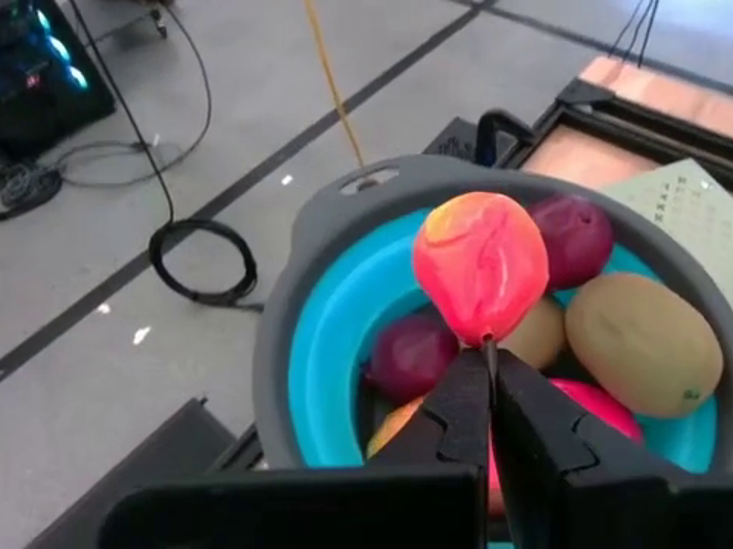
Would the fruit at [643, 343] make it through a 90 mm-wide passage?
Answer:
yes
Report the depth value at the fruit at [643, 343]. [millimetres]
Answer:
192
